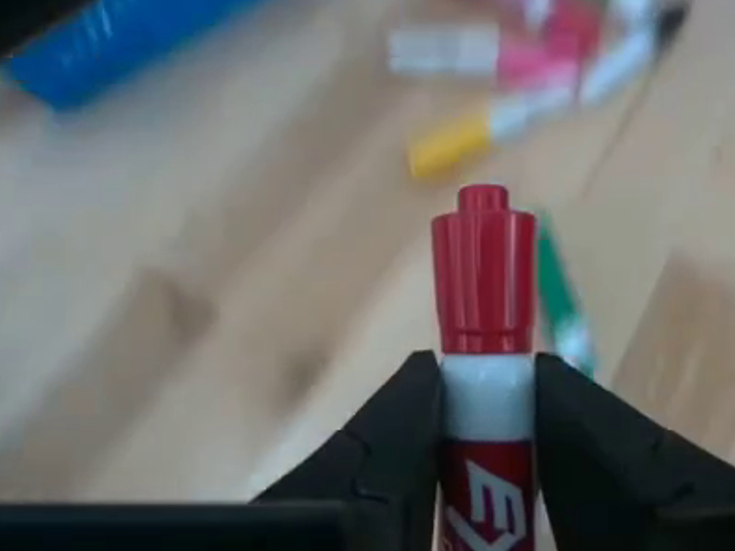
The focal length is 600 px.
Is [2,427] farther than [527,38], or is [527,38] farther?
[527,38]

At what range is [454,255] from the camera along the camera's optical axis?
9.4 centimetres

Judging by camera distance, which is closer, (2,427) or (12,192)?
(2,427)

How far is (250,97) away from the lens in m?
0.275

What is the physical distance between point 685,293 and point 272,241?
0.164 metres

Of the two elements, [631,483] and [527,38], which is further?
[527,38]

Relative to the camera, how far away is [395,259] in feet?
0.774

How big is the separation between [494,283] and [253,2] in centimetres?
26.1

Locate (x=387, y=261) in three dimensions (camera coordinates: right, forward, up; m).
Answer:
(0.009, 0.236, 0.005)

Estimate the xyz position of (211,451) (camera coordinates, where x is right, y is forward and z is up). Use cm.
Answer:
(-5.1, 20.6, -5.8)

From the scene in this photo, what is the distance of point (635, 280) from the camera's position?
0.749 ft

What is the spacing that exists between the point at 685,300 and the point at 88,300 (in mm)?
226

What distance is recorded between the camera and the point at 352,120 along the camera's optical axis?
26.8cm

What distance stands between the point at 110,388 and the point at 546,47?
237 mm

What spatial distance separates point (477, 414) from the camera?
8.9 cm

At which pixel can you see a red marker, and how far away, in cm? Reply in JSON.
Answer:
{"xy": [484, 337], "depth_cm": 9.2}

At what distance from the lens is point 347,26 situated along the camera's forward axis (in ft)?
0.964

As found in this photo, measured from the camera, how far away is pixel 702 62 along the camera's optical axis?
280mm
